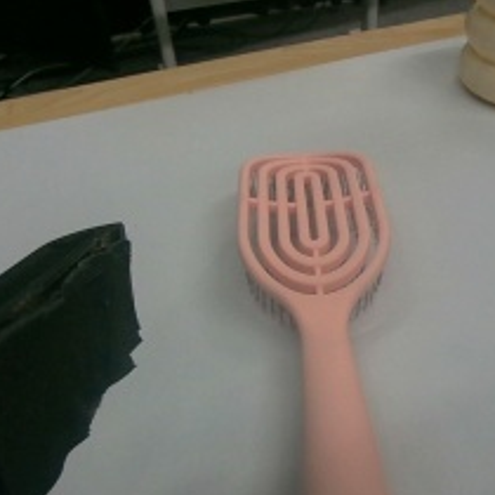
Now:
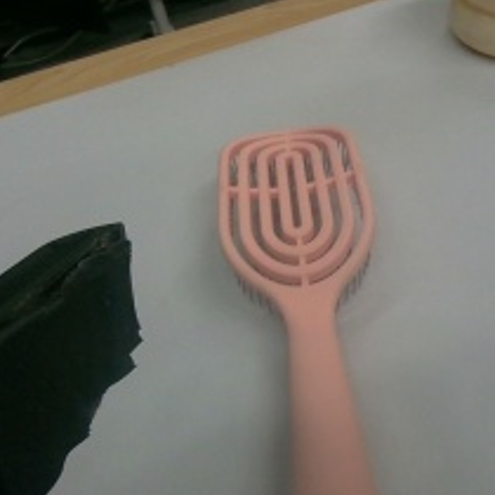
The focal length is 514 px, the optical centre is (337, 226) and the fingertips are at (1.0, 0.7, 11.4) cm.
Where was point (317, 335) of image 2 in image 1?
[331, 341]
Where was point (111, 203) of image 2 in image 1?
[126, 213]
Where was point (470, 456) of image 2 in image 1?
[479, 465]
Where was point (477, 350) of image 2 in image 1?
[485, 365]
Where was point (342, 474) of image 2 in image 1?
[356, 474]
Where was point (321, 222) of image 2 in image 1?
[338, 237]
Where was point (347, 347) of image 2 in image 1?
[359, 358]
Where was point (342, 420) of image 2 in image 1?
[355, 423]
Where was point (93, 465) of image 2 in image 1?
[91, 465]
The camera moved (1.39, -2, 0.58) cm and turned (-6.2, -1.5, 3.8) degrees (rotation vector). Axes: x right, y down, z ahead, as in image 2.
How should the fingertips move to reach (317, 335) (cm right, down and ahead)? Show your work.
Match in image 1: (331, 341)
Lens distortion: small
With the camera's turn undone = (331, 341) rotated by (6.2, 1.5, -3.8) degrees = (350, 284)
Shift in y = 284 − 335 = -51 px
Pixels from centre = 284 − 226 = 58 px
Depth = (focal length × move down − pixels from centre × move ahead) / shift = (514 × (-2) − 58 × 0.58) / (-51) = (-1028 − 33.64) / (-51) = -1061.64 / (-51) = 20.8 cm
Right of the camera = (x − centre x) × depth / focal length = (317 − 337) × 20.8 / 514 = -0.8 cm
Down from the camera = (y − centre y) × depth / focal length = (335 − 226) × 20.8 / 514 = 4.4 cm
From the fingertips = (right, down, depth) − fingertips = (-0.8, 4.4, 20.8) − (1.0, 0.7, 11.4) = (-1.8, 3.7, 9.4) cm
Is that point where the fingertips would close? no
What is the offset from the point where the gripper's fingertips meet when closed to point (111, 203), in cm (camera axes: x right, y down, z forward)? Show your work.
Match in image 1: (126, 213)
Lens distortion: small
With the camera's turn undone = (126, 213) rotated by (6.2, 1.5, -3.8) degrees = (138, 171)
Shift in y = 171 − 203 = -32 px
Pixels from centre = 171 − 226 = -55 px
Depth = (focal length × move down − pixels from centre × move ahead) / shift = (514 × (-2) − (-55) × 0.58) / (-32) = (-1028 − (-31.9)) / (-32) = -996.1 / (-32) = 31.1 cm
Right of the camera = (x − centre x) × depth / focal length = (111 − 337) × 31.1 / 514 = -13.7 cm
Down from the camera = (y − centre y) × depth / focal length = (203 − 226) × 31.1 / 514 = -1.4 cm
From the fingertips = (right, down, depth) − fingertips = (-13.7, -1.4, 31.1) − (1.0, 0.7, 11.4) = (-14.7, -2.1, 19.7) cm
Is that point where the fingertips would close? no
